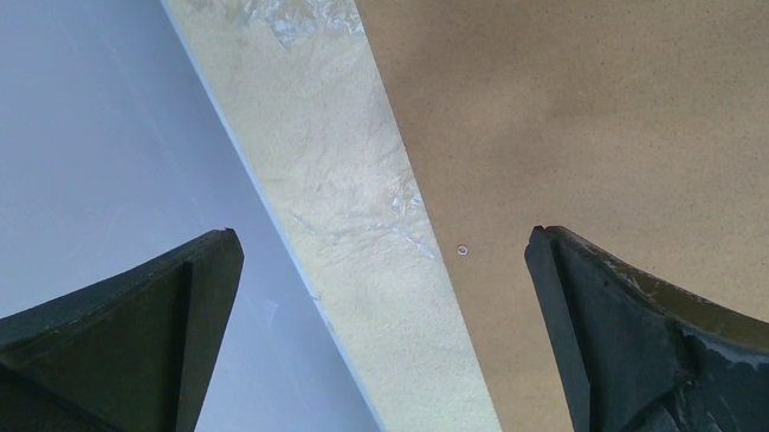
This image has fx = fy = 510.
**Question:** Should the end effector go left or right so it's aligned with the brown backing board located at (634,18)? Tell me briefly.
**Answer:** Right, no doubt.

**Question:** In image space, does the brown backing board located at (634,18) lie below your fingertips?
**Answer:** No.

